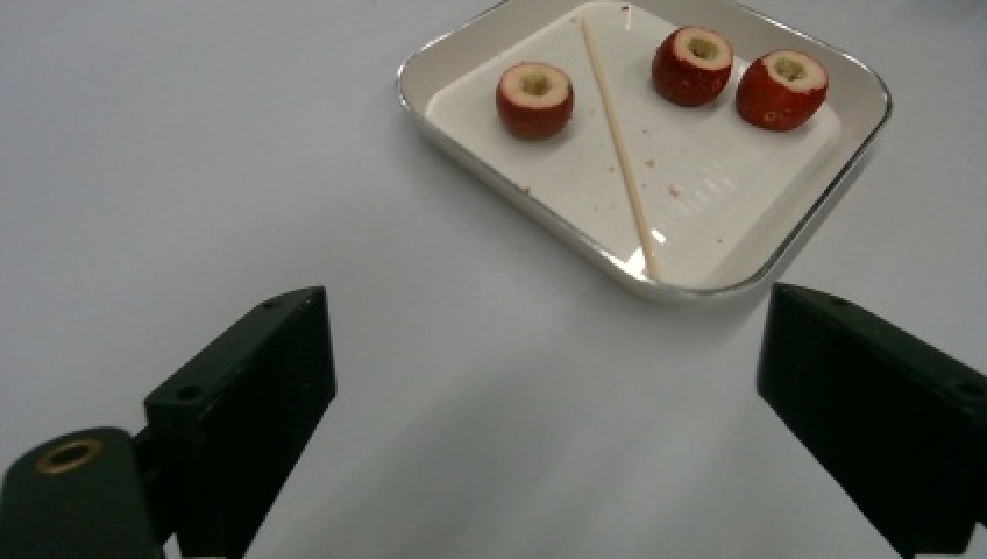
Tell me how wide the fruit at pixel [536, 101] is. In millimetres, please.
It measures about 28 mm.
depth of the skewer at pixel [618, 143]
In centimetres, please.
The camera is 19.5 cm from the skewer at pixel [618, 143].
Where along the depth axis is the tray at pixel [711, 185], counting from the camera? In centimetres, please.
It's about 18.6 cm away.
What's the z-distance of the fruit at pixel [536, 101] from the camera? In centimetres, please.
Approximately 18.1 cm.
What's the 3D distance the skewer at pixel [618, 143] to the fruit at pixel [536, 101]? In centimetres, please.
3.7 cm
